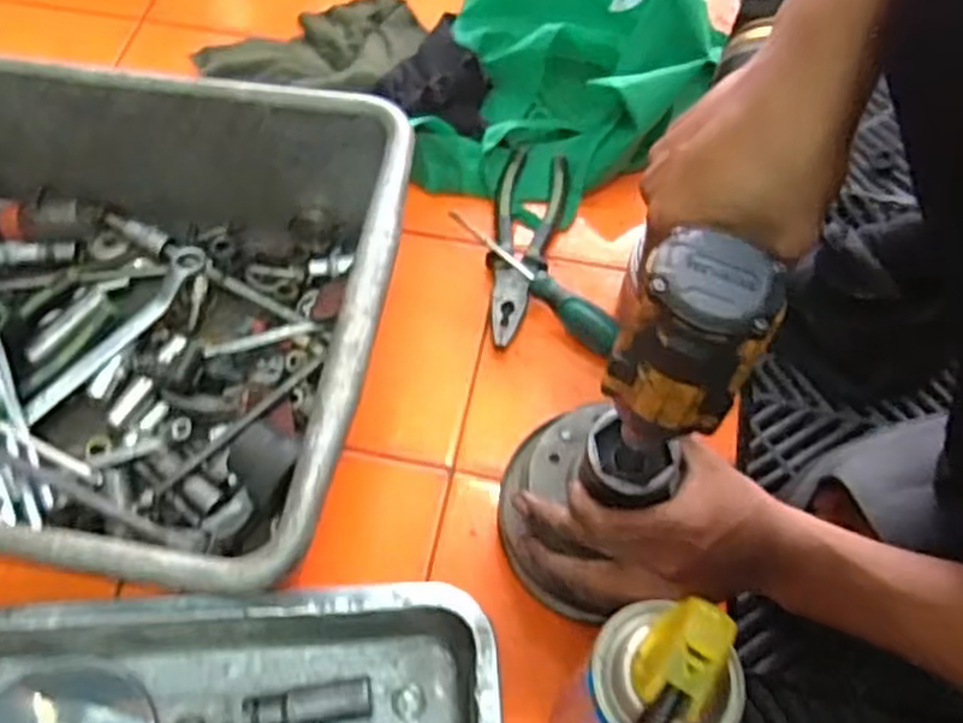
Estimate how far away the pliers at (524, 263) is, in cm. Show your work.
Opposite edges: (554, 158), (506, 348)
Real size across the line of sight ≈ 15.9 cm
Size in pixels = √((554 − 506)² + (348 − 158)²) = 196 px
Focal length ≈ 830 px
Distance = focal length × real size ÷ size in pixels = 830 × 15.9 ÷ 196 = 67.3 cm
